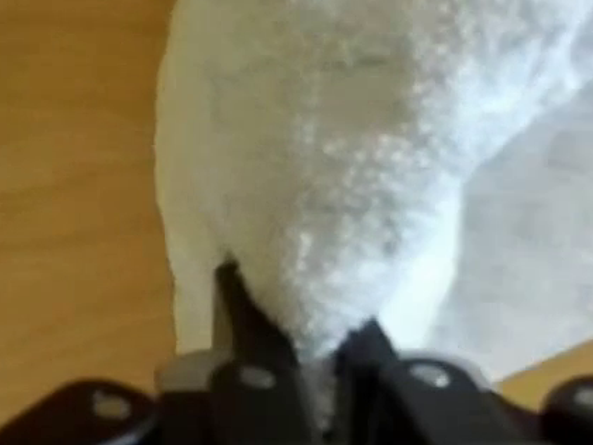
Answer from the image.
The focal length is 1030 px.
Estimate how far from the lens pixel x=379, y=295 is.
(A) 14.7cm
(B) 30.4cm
(A)

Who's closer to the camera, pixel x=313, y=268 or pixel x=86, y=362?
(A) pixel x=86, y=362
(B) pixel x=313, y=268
(B)

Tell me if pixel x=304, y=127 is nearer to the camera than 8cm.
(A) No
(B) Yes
(A)

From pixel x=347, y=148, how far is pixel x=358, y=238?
1.2cm.

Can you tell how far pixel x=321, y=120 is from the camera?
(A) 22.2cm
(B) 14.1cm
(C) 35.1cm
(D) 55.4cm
(B)

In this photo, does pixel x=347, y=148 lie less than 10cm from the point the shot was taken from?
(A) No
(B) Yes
(A)

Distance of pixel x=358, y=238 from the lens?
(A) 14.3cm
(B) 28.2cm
(A)

